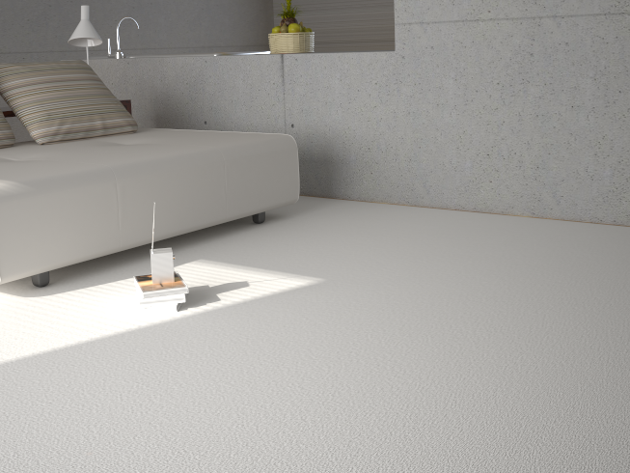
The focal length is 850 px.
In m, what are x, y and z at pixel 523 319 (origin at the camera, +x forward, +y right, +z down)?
(3.29, 0.80, 0.32)

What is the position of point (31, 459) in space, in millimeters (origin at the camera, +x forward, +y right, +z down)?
(2352, -754, 588)

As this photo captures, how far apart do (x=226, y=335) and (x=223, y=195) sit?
1.66 meters

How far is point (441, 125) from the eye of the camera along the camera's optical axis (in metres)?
5.36

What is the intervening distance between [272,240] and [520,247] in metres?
1.35

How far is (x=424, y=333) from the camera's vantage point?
318 centimetres

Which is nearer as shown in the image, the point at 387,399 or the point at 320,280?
the point at 387,399

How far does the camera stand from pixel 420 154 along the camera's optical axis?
5.50 meters

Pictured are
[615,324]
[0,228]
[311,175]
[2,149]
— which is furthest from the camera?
[311,175]

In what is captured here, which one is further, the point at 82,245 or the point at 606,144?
the point at 606,144

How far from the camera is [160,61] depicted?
674 cm

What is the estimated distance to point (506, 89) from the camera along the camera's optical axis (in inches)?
199

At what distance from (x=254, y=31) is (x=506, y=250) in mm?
7224

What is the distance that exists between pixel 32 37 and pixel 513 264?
5944 mm

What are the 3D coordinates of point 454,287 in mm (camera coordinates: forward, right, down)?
(3751, 613, 220)

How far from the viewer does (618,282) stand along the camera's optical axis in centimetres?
372

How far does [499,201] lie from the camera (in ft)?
17.2

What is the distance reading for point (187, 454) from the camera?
2341mm

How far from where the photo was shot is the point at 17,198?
374cm

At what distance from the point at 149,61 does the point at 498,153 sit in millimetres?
3097

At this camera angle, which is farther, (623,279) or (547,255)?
(547,255)

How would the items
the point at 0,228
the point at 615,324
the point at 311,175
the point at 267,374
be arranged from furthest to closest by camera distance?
1. the point at 311,175
2. the point at 0,228
3. the point at 615,324
4. the point at 267,374

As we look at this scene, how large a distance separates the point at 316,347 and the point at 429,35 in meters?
2.85
